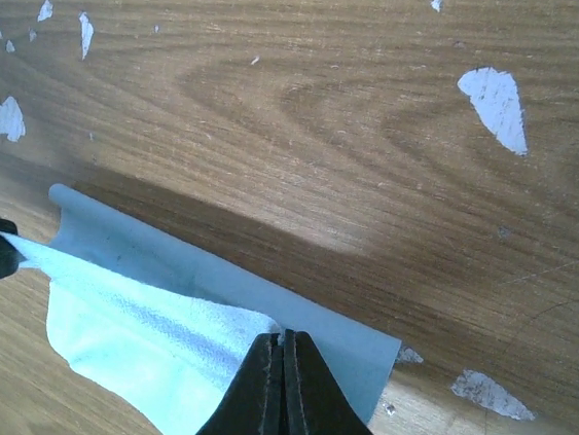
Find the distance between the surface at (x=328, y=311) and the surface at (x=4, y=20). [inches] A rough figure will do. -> 7 inches
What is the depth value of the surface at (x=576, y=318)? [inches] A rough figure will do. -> 4 inches
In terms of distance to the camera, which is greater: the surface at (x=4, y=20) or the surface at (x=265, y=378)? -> the surface at (x=4, y=20)
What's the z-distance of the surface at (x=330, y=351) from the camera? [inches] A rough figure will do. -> 5 inches
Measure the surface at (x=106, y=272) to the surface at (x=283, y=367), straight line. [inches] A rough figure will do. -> 3 inches
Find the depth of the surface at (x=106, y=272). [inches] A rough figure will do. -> 5 inches
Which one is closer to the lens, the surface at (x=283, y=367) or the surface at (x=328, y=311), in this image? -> the surface at (x=283, y=367)
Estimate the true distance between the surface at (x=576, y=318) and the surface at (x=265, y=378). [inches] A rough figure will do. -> 3 inches
